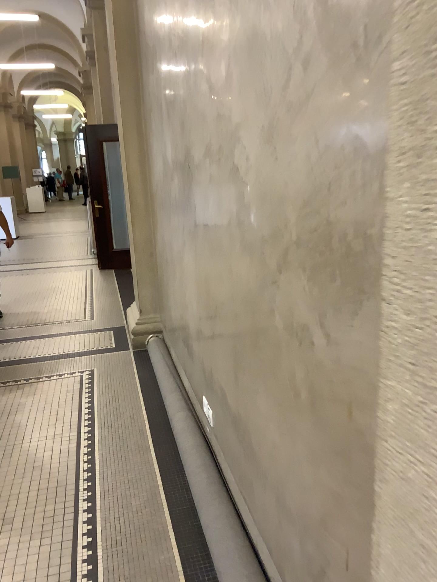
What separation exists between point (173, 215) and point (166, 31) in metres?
0.98

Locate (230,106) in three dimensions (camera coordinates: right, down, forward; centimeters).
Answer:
(3, -59, 157)

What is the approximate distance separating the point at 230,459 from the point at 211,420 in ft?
0.98

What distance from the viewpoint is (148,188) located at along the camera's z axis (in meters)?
3.73

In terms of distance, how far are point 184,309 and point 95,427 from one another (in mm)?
923

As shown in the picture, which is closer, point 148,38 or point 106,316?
point 148,38

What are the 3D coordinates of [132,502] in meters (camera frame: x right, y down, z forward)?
(-0.41, 1.00, 2.28)

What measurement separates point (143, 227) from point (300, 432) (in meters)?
3.21

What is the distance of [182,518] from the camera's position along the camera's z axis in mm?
2146

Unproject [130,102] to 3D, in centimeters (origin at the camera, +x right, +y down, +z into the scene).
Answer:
(-74, -154, 399)

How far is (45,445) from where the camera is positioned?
2781 millimetres

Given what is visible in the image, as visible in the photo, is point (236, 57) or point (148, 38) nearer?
point (236, 57)

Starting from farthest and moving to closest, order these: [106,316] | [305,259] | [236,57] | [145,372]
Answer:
[106,316], [145,372], [236,57], [305,259]

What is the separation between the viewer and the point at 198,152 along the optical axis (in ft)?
6.88

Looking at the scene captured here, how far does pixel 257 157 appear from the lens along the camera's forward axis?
1.36 meters

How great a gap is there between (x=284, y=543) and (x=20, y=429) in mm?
2050

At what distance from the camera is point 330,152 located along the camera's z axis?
37.4 inches

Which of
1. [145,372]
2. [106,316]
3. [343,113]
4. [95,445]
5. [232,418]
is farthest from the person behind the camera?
[106,316]

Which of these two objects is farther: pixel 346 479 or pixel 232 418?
pixel 232 418

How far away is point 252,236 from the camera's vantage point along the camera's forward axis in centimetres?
149

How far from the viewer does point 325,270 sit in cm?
103

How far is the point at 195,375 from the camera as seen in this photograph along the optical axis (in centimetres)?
268

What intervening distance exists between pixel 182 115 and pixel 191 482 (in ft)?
5.69
